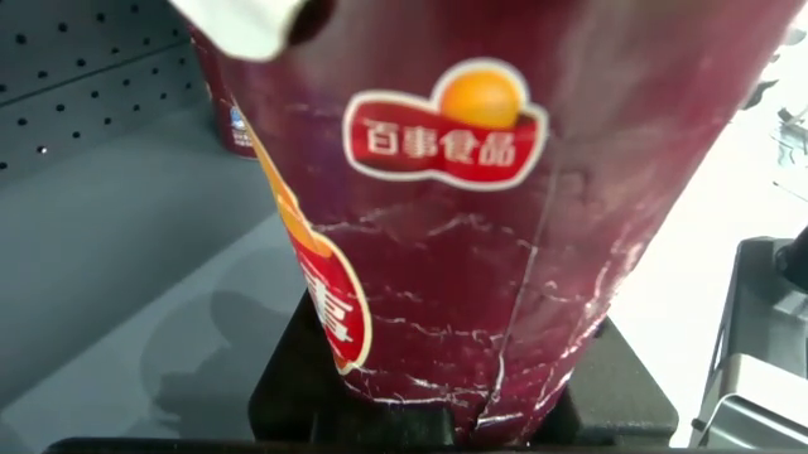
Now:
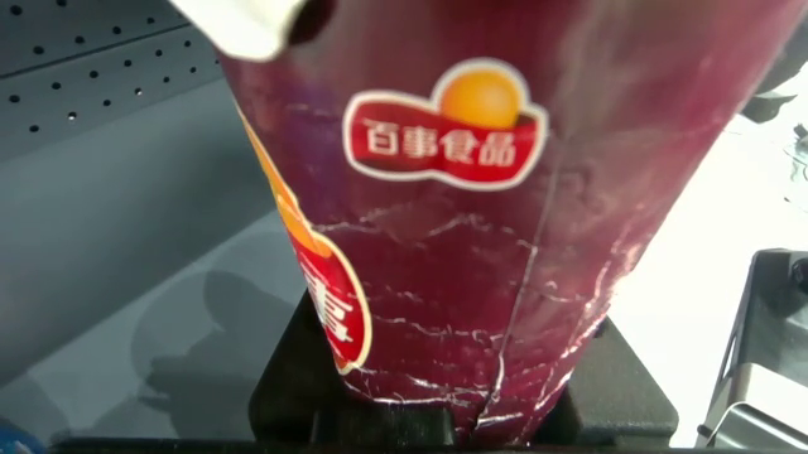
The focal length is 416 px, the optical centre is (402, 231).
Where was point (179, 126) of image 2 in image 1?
[177, 142]
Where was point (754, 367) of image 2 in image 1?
[743, 358]
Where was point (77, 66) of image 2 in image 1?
[79, 87]
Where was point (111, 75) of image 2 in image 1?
[111, 94]
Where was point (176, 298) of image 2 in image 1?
[182, 314]
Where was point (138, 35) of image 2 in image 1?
[135, 56]
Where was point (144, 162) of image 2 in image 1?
[144, 179]
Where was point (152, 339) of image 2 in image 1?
[161, 356]
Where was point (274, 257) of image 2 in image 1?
[276, 270]
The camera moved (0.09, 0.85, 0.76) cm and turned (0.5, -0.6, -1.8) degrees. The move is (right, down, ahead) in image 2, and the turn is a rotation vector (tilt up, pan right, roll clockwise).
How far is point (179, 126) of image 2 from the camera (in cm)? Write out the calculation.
Same point in image 1: (177, 142)
Lens distortion: small
Without the rotation = (177, 142) rotated by (-0.5, 0.6, 1.8) degrees = (186, 139)
Parallax in y = 139 − 126 = 13 px
Pixels from centre = 139 − 231 = -92 px
Depth = (focal length × move down − pixels from centre × move ahead) / parallax = (416 × 0.85 − (-92) × 0.76) / 13 = (353.6 − (-69.92)) / 13 = 423.52 / 13 = 32.6 cm
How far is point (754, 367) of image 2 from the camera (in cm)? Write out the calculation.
Same point in image 1: (743, 358)
Lens distortion: small
Without the rotation = (743, 358) rotated by (-0.5, 0.6, 1.8) degrees = (747, 374)
Parallax in x = 747 − 754 = -7 px, too small to triangulate
Depth by eye ≈ 33.9 cm
